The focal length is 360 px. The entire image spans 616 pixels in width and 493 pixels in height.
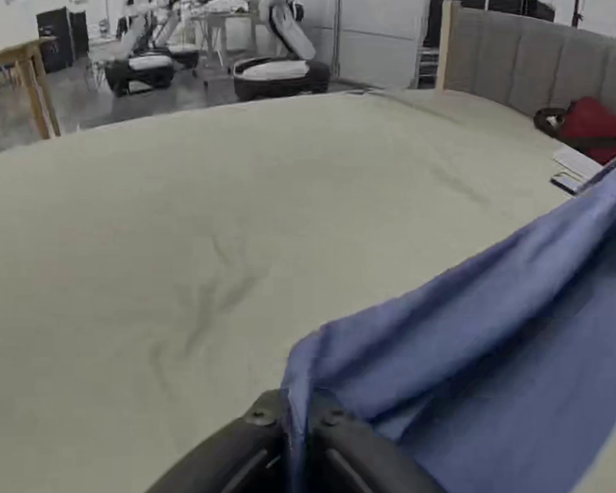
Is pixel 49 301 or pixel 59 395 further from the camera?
pixel 49 301

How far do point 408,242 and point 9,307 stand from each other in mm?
474

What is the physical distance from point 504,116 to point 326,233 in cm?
90.5

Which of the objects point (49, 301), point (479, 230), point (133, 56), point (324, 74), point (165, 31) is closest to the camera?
point (49, 301)

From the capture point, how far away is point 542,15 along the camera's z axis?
3.581 m

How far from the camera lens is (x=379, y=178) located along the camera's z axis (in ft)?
1.866

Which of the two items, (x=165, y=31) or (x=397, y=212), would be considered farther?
(x=165, y=31)

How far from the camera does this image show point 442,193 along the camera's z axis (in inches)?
21.03

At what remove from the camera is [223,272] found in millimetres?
365

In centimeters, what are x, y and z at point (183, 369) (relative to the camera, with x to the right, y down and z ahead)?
(-10.0, 10.0, 26.5)

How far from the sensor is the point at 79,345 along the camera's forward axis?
271 mm

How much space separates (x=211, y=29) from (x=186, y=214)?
4.051 m

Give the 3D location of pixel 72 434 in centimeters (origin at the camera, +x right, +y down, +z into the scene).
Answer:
(-17.4, 14.2, 20.3)

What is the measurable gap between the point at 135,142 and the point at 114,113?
2.525m

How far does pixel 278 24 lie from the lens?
2.251 metres

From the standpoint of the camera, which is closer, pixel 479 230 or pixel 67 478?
pixel 67 478

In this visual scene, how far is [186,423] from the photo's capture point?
22.7 centimetres

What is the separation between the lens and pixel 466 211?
494 millimetres

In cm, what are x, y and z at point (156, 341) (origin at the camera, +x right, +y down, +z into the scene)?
(-13.2, 8.4, 28.6)

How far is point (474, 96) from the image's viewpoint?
1160 mm

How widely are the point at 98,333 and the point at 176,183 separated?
0.307 meters

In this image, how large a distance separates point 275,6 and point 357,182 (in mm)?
2280

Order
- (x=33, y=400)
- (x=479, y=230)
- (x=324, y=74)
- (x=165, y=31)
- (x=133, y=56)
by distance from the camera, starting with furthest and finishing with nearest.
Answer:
(x=165, y=31) > (x=133, y=56) > (x=324, y=74) > (x=479, y=230) > (x=33, y=400)
